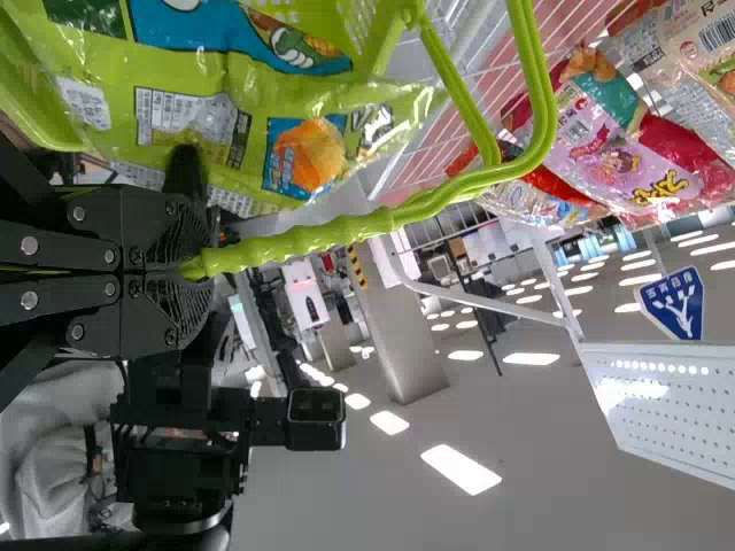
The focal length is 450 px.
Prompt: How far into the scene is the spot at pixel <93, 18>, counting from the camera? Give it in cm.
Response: 16.5 cm.

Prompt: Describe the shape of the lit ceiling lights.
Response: Long rectangles

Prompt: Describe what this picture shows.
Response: A black robotic gripper holds the green handle of a basket containing a packaged snack, beside a wire rack of colorful snack bags in a large room with many ceiling lights, seen turned on its side.

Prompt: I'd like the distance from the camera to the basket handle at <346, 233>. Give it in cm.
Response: 18.5 cm.

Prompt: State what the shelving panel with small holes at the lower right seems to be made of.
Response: It seems to be made of white-painted metal.

